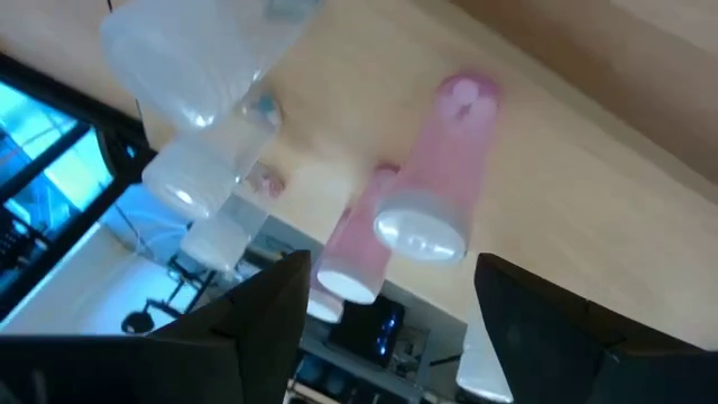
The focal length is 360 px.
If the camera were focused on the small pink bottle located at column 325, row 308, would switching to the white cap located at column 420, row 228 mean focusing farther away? no
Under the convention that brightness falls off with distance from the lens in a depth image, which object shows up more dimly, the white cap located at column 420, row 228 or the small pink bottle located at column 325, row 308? the small pink bottle
